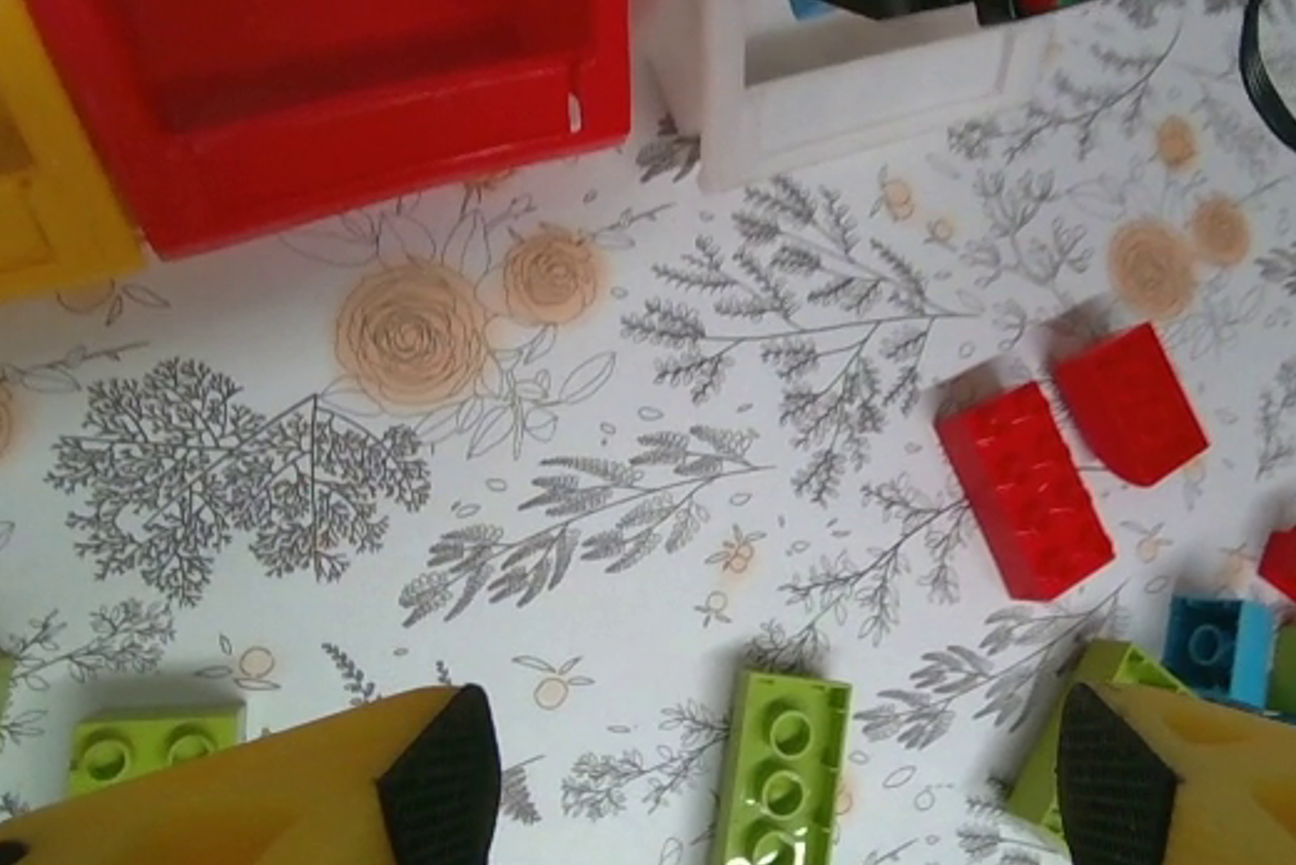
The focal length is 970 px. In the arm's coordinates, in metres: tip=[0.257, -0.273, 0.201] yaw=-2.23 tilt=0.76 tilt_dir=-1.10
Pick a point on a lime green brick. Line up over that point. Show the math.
Lime green brick: at (783, 793)
Spot straight below the gripper: (518, 644)
Error right in the image ≈ 0.074 m
Error up in the image ≈ -0.043 m
Image right, in the arm's axes = (cos(yaw), sin(yaw)) = (cos(-2.23), sin(-2.23)) = (-0.612, -0.790)
Image up, in the arm's axes = (-sin(yaw), cos(yaw)) = (0.790, -0.612)
Move = error right * image right + error up * image up = 0.074 * (-0.612, -0.790) + (-0.043) * (0.790, -0.612) = (-0.079, -0.032) m
Goal = tip + move = (0.257, -0.273) + (-0.079, -0.032) = (0.178, -0.305) m
Length of the move = sqrt((-0.079)^2 + (-0.032)^2) = 0.085 m
Lined up before the move (within 0.02 m)? 0.085 >= 0.02, so no
